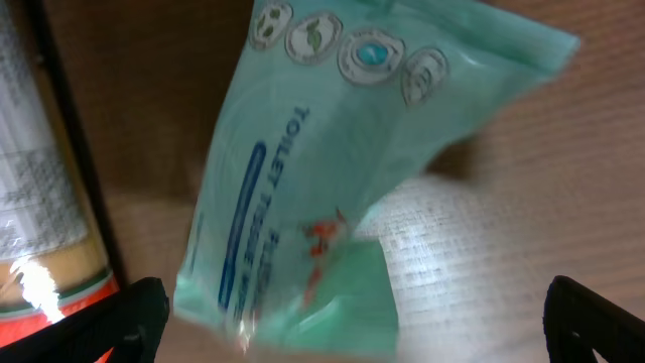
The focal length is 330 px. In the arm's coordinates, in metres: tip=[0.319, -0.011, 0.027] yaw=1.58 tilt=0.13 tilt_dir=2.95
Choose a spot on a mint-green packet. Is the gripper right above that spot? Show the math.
Mint-green packet: at (373, 80)
Spot straight below the gripper: (321, 297)
Offset right in the image ≈ 0.010 m
Offset up in the image ≈ 0.061 m
Image right, in the arm's axes = (cos(yaw), sin(yaw)) = (cos(1.58), sin(1.58)) = (-0.009, 1.000)
Image up, in the arm's axes = (-sin(yaw), cos(yaw)) = (-1.000, -0.009)
Move = offset right × image right + offset up × image up = 0.010 × (-0.009, 1.000) + 0.061 × (-1.000, -0.009) = (-0.061, 0.009) m
New position = tip + move = (0.319, -0.011) + (-0.061, 0.009) = (0.258, -0.002) m
Length of the move = √((-0.061)² + 0.009²) = 0.062 m
Lined up (within 0.02 m)? 0.062 ≥ 0.02, so no
